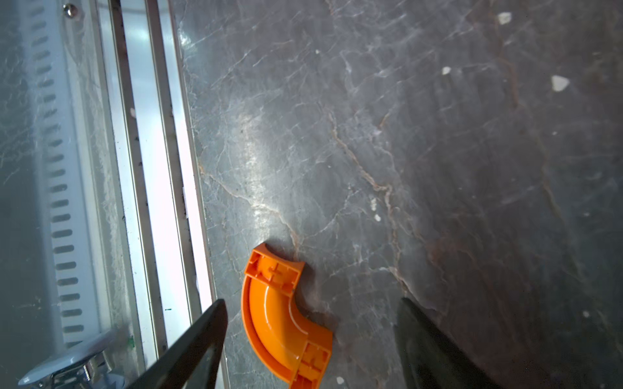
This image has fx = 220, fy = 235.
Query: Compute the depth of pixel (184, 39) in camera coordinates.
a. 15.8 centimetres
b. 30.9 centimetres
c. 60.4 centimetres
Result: a. 15.8 centimetres
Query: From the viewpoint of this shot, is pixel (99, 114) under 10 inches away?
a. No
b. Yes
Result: b. Yes
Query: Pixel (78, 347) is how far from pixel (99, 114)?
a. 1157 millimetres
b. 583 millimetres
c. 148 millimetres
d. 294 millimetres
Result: c. 148 millimetres
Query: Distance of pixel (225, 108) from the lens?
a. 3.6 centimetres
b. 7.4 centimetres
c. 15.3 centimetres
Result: c. 15.3 centimetres
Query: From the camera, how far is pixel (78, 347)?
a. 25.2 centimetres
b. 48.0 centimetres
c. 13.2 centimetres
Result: c. 13.2 centimetres
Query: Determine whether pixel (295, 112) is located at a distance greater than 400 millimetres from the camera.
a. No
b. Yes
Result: a. No
